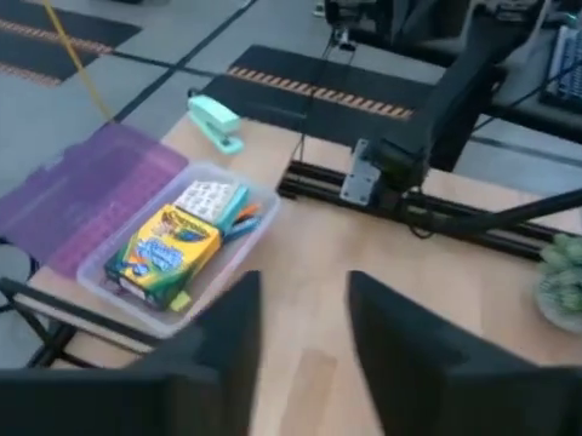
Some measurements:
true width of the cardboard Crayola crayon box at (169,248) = 10.2 cm.
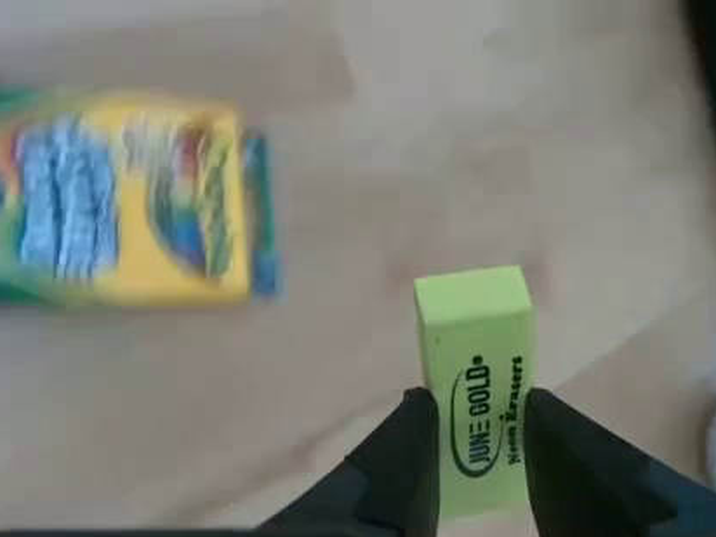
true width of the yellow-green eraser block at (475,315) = 1.7 cm.
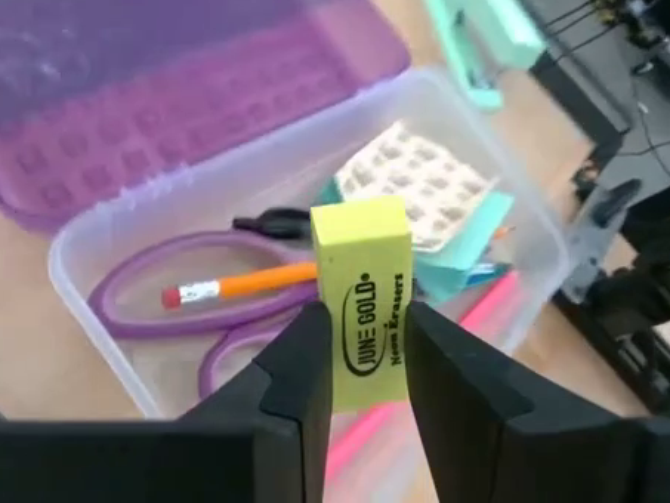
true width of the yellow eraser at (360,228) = 1.7 cm.
